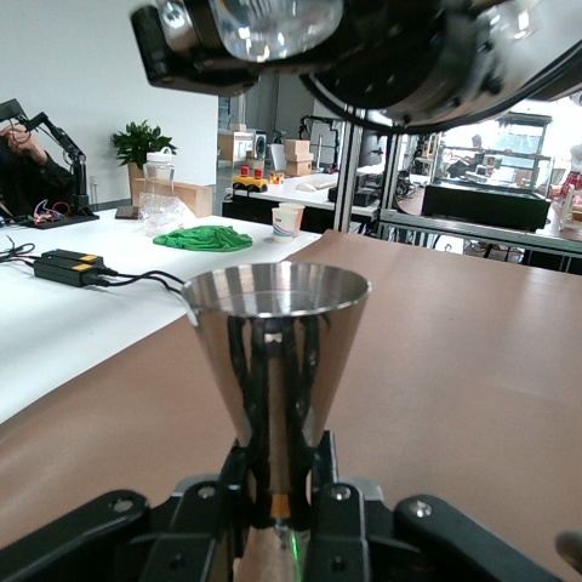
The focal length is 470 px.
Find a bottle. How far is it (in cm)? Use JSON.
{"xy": [158, 169], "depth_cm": 131.1}
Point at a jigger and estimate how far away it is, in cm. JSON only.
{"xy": [277, 324], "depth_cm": 9.6}
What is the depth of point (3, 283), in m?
0.81
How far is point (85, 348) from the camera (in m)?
0.62
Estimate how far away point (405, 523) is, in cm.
10.6
